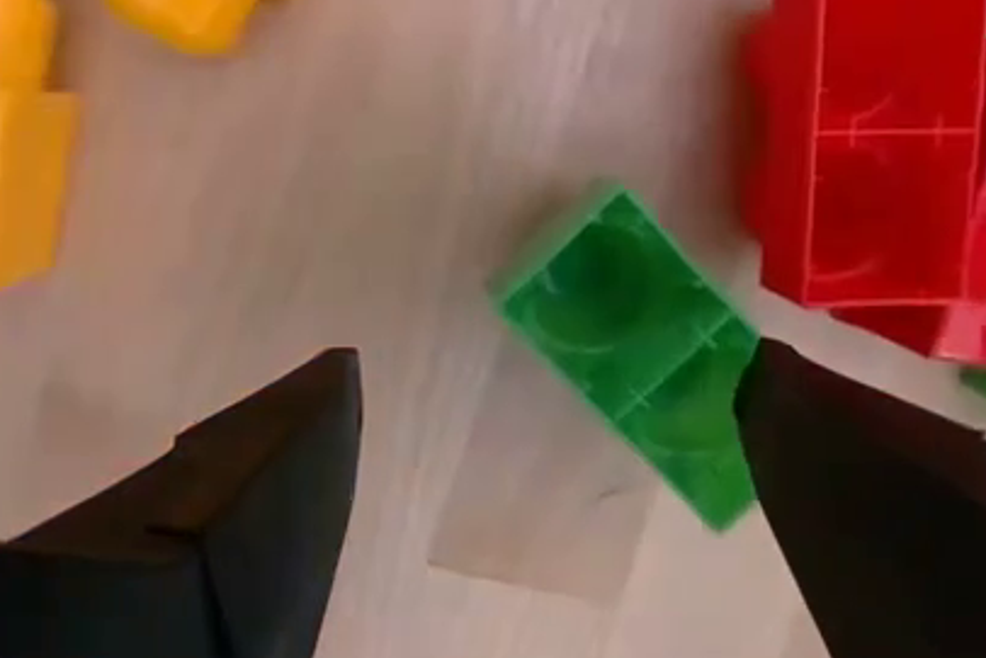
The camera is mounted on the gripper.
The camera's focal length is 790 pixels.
which way to nudge the arm for the red block seen at <882, 129>, left or right
Answer:
right
Hey, is the hand aimed at the small green block seen at <627, 348> to within about 40 millimeters?
Answer:
yes
From the wrist camera's point of view, how high or low is the red block seen at <882, 129> relative to the gripper's aim?
Answer:
24 millimeters up
Along the direction of approach, how far does the red block seen at <882, 129> lie ahead of the tips?
Answer:
48 millimeters
